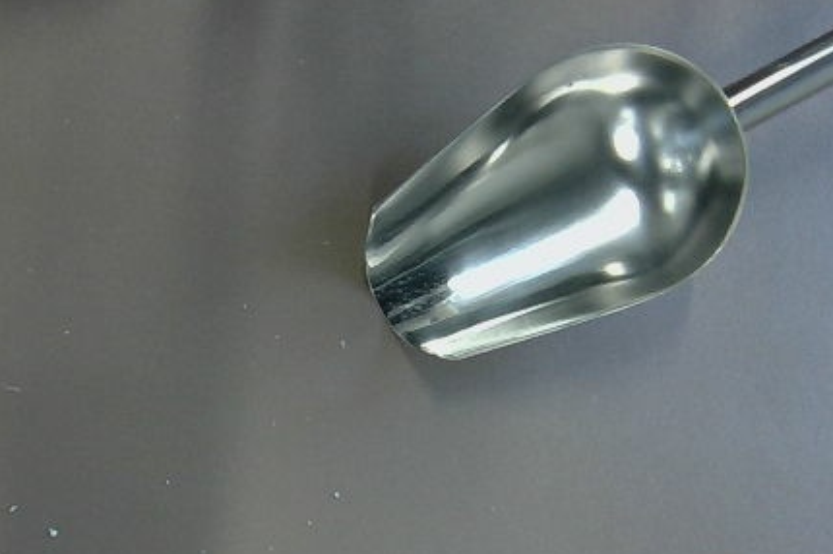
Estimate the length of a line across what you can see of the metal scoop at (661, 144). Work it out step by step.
True size ≈ 8.7 cm
Edges: (613, 47), (714, 250)
Size in the image = sqrt((714 - 613)^2 + (250 - 47)^2) = 227 px
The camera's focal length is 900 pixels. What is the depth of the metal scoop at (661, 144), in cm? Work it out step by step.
Depth = focal length * true size / size in the image = 900 * 8.7 / 227 = 34.5 cm
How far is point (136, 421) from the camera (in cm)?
37.5
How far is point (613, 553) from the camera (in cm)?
37.5
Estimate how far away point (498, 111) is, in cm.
35.3
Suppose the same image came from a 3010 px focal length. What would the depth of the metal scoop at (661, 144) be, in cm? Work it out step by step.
Depth = focal length * true size / size in the image = 3010 * 8.7 / 227 = 115.4 cm
